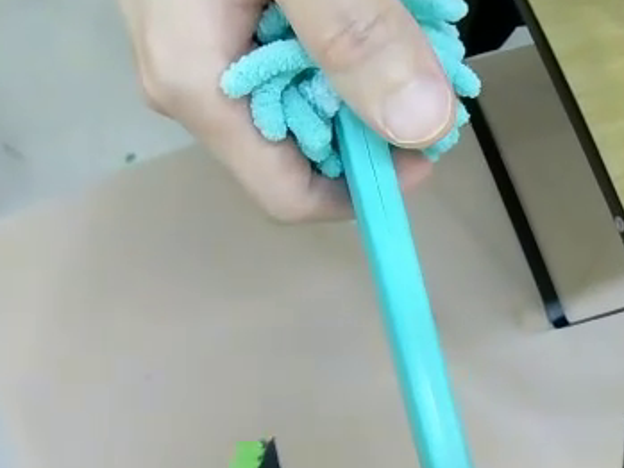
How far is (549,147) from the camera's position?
0.442 m

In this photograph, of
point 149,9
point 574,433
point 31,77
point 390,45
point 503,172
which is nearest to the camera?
point 390,45

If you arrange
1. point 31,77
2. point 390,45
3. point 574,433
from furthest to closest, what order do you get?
point 31,77 → point 574,433 → point 390,45

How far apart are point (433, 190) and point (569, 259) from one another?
10.7cm

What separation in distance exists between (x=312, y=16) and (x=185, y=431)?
352 millimetres

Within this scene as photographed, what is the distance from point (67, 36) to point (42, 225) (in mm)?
1260

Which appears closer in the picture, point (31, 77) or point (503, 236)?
point (503, 236)

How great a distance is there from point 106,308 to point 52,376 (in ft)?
0.211

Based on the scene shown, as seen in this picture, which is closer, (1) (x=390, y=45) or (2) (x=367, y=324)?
(1) (x=390, y=45)

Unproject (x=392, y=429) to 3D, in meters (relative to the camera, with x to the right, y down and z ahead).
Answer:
(0.051, 0.128, 0.409)

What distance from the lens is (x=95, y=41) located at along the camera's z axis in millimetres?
1523

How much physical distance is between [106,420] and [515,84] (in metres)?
0.380

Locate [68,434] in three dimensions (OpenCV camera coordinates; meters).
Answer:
(-0.175, 0.139, 0.424)

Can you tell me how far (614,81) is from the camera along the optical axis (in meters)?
0.280

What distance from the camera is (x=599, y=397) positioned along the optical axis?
0.400m

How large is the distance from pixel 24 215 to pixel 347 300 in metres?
0.253

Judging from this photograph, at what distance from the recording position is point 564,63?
0.930 ft

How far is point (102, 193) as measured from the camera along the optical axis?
1.512 feet

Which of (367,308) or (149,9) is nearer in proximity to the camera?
(149,9)

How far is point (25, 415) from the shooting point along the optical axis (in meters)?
0.430

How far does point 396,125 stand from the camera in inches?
5.01

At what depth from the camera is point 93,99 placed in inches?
58.48

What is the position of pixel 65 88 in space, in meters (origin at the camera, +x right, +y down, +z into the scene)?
(-0.613, -0.355, 1.498)
